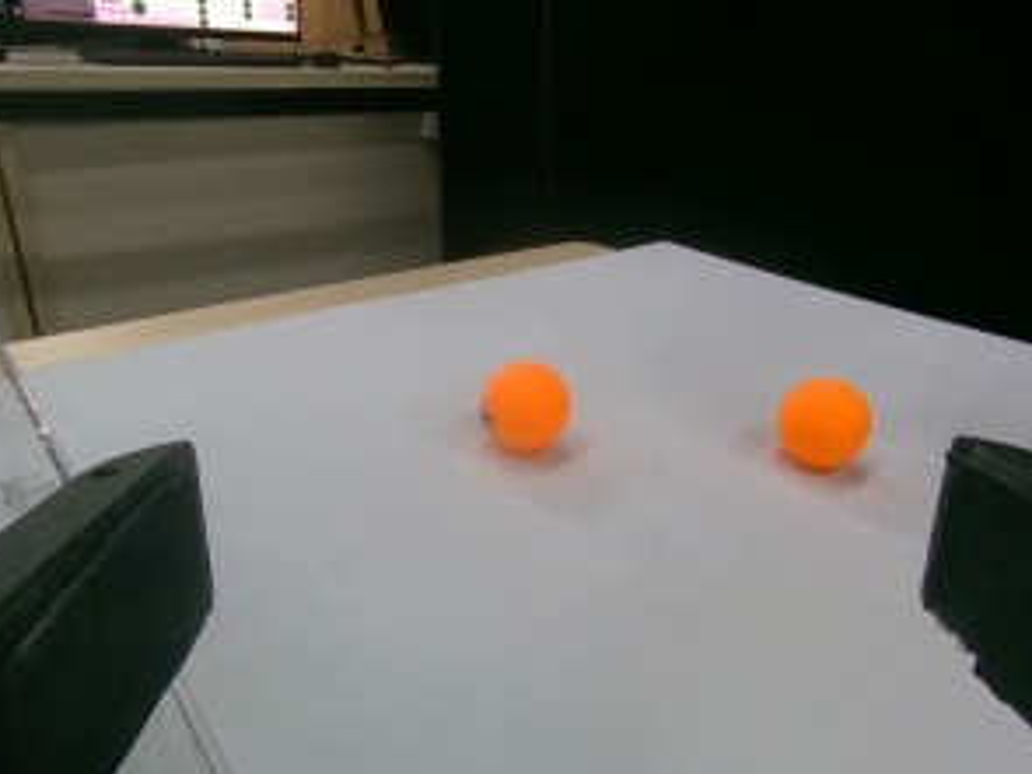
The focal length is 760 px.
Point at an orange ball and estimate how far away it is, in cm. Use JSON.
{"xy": [529, 397], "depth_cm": 32.4}
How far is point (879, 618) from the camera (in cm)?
25.9
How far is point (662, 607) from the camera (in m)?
0.26
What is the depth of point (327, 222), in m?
1.70
